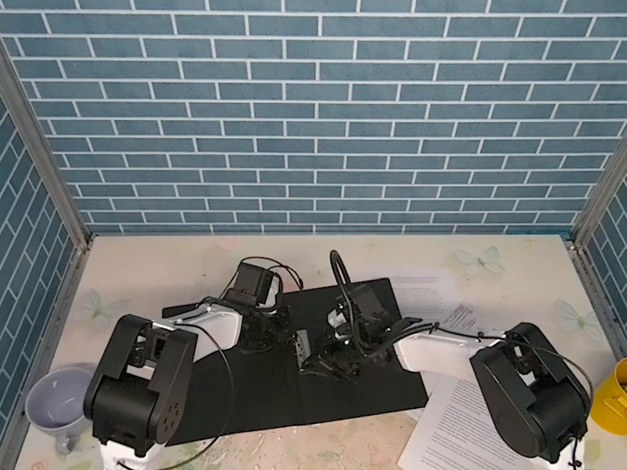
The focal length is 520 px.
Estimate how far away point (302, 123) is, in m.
1.05
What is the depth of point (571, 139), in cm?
108.0
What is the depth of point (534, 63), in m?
0.96
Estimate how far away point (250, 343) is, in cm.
91.9
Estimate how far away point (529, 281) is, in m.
1.18
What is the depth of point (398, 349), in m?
0.75
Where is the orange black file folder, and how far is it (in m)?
(233, 387), 0.575 m
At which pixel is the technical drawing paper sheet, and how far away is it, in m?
(462, 317), 1.091 m
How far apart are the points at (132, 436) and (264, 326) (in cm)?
36.8
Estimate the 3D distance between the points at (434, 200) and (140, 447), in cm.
87.3
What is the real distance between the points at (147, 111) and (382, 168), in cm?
49.4
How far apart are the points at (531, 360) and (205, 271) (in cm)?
75.8
